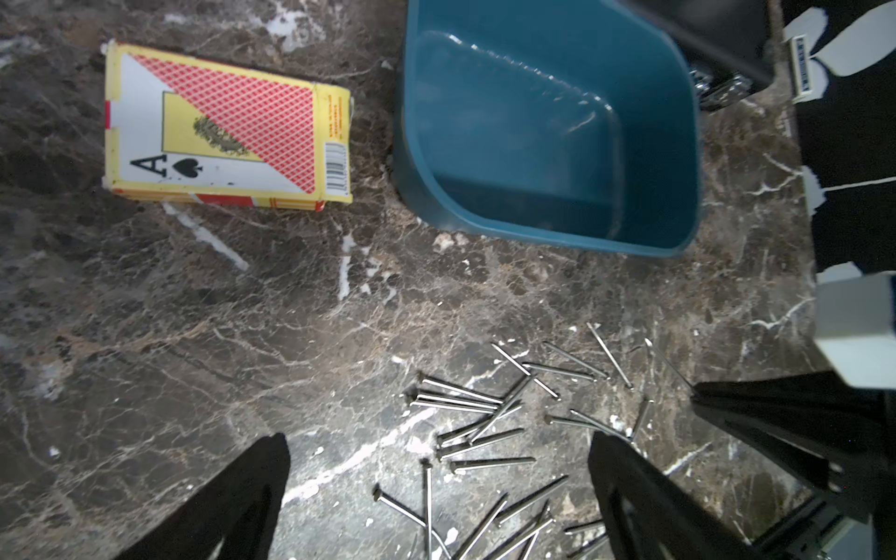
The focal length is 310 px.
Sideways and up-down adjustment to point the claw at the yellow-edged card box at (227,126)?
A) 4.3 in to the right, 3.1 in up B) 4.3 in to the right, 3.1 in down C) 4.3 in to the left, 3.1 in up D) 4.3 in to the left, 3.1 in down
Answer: C
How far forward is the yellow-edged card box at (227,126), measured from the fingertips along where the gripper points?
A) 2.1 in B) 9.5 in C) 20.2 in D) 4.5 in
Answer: D
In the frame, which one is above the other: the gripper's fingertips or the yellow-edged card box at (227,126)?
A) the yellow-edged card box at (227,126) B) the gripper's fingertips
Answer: A
